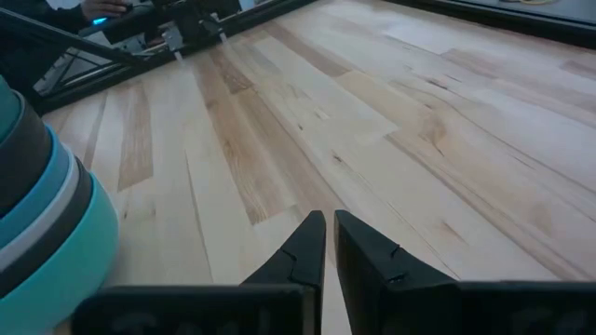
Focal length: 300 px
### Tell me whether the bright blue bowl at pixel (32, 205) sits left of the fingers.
yes

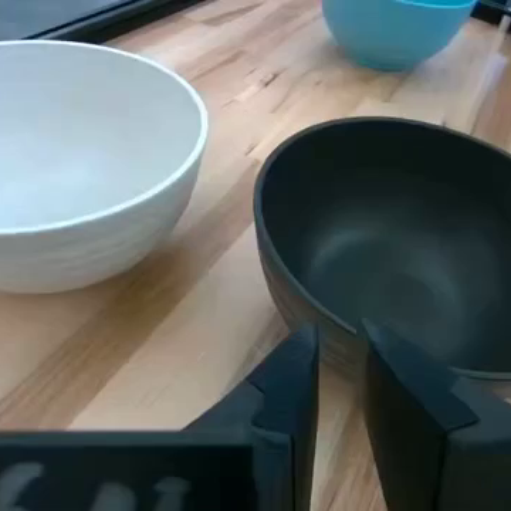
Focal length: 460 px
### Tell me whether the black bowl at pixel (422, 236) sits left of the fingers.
no

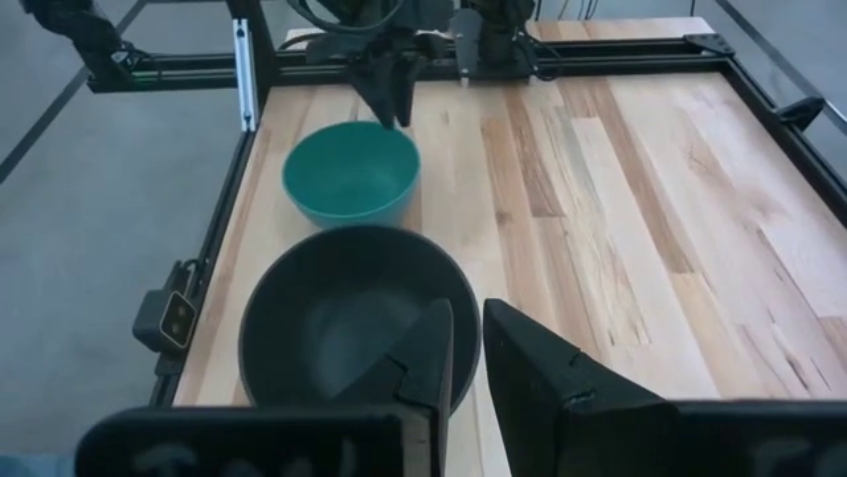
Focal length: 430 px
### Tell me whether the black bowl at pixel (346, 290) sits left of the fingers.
yes

